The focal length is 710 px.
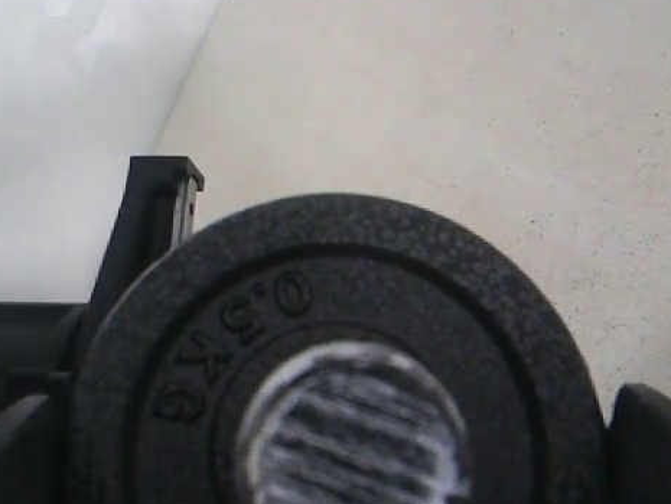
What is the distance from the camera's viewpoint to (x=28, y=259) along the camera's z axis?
0.762 metres

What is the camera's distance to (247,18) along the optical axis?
77.6cm

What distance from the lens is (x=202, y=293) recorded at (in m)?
0.118

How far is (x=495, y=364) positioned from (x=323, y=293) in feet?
0.099

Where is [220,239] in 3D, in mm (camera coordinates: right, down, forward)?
(-19, -2, 120)

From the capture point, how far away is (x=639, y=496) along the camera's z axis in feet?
0.344

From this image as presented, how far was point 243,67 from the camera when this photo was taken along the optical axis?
29.22 inches

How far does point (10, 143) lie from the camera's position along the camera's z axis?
68.7 cm

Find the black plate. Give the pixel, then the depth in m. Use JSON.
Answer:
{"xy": [201, 412], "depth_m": 0.111}

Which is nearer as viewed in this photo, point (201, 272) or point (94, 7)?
point (201, 272)

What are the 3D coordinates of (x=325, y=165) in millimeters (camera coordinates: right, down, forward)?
(-8, -66, 543)

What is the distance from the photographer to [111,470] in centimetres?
10.8

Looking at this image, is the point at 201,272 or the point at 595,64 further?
the point at 595,64

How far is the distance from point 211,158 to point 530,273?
455 millimetres

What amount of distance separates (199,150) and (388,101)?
12.40 inches

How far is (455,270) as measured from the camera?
0.390ft

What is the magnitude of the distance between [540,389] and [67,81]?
67.2cm
